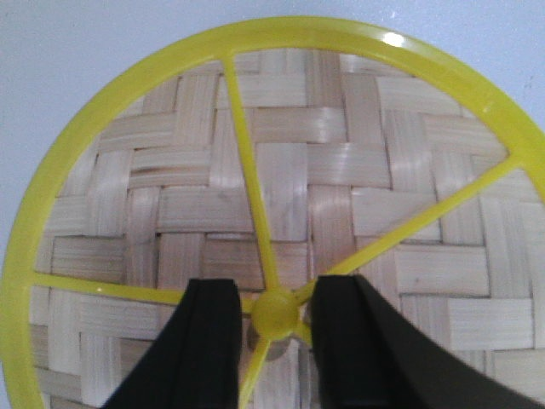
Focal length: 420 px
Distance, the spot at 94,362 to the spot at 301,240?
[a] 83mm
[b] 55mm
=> a
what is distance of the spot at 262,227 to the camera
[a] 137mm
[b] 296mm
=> a
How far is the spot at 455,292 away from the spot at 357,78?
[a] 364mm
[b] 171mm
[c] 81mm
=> c
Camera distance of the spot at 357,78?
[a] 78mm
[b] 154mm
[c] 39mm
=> b
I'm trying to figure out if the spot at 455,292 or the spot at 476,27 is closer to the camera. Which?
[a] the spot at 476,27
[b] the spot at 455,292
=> b
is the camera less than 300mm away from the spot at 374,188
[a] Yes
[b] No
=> a
